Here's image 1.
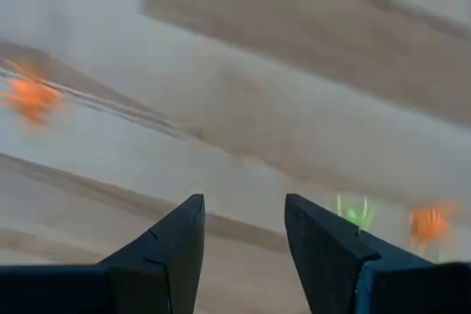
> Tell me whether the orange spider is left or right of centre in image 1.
left
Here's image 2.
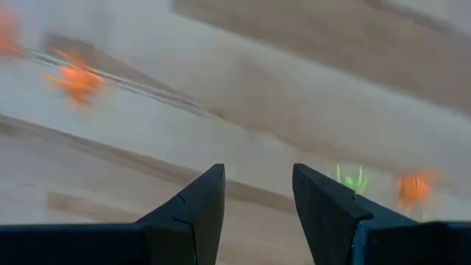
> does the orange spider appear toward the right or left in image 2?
left
